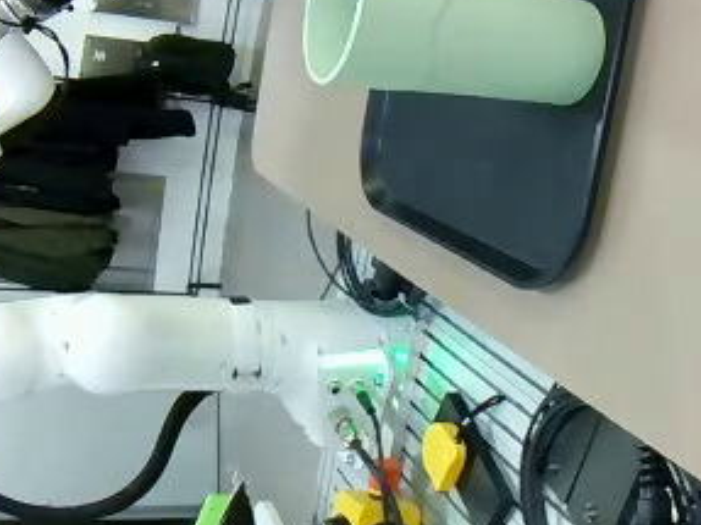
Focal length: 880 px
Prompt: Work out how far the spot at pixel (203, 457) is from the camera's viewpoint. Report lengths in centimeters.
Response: 515.4 centimetres

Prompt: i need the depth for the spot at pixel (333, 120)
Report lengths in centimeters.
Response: 89.7 centimetres

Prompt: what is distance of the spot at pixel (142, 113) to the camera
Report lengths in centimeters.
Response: 399.3 centimetres

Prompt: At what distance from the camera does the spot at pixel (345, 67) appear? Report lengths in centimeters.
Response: 44.2 centimetres

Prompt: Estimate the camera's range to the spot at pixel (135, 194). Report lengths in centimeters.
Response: 435.8 centimetres

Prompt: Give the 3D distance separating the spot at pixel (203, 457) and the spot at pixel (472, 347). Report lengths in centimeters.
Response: 450.5 centimetres

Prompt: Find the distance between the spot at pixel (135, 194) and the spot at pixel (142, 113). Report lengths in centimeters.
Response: 51.2 centimetres

